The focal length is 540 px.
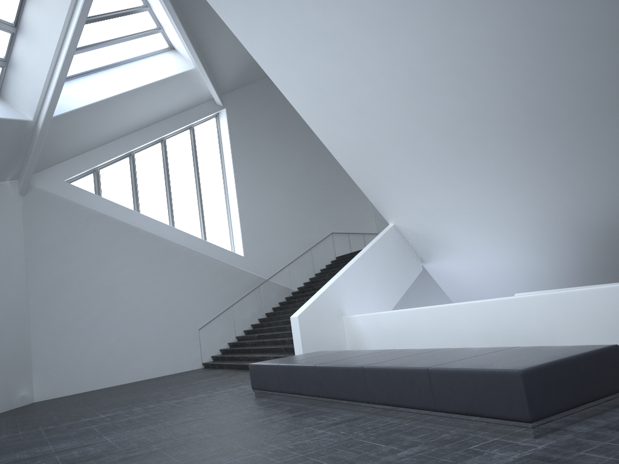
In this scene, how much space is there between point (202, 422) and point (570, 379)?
4.88 metres

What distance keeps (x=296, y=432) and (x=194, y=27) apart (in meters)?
13.5

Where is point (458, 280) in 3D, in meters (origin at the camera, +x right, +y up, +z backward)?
(5.03, -1.62, -18.09)

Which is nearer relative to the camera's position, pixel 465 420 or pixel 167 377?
pixel 465 420

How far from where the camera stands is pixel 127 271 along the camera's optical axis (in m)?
16.6

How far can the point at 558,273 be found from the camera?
45.3ft

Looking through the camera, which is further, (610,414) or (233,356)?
(233,356)

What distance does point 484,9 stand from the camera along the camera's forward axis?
8082 millimetres

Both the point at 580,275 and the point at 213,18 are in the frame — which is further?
the point at 213,18

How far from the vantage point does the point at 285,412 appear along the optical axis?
7.32 m

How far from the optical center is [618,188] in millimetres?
9793

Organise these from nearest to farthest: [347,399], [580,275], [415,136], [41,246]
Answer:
[347,399] < [415,136] < [580,275] < [41,246]

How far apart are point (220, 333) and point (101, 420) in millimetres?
9520

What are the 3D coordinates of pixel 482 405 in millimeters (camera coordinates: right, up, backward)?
(1580, -1591, -4907)

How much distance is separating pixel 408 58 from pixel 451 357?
610cm

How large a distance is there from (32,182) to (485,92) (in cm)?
1229

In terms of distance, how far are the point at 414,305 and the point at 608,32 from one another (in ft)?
59.1

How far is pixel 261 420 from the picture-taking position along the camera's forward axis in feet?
23.1

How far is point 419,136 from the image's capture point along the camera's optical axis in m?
12.0

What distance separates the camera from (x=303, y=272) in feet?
72.5

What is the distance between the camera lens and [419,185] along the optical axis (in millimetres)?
13972

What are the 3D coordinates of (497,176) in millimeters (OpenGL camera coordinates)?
(4076, 1210, -11605)

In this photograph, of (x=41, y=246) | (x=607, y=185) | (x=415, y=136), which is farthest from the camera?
(x=41, y=246)
